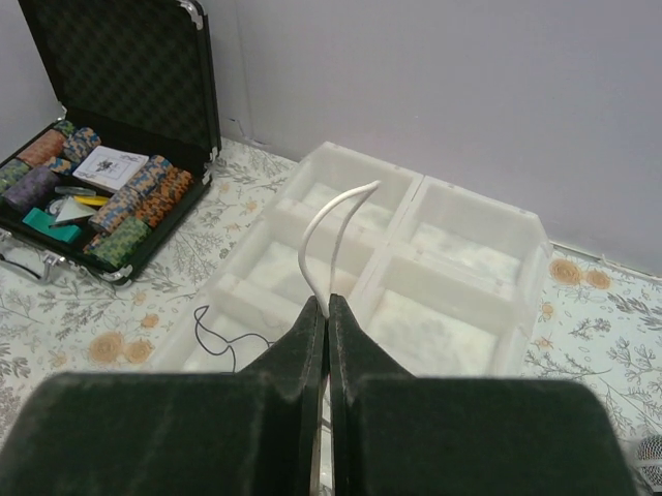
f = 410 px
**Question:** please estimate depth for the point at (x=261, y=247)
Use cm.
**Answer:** 53.2

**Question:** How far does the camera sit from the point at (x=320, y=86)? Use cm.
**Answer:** 52.9

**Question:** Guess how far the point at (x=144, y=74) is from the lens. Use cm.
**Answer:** 55.6

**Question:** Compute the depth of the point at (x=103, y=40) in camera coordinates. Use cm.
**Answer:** 54.8

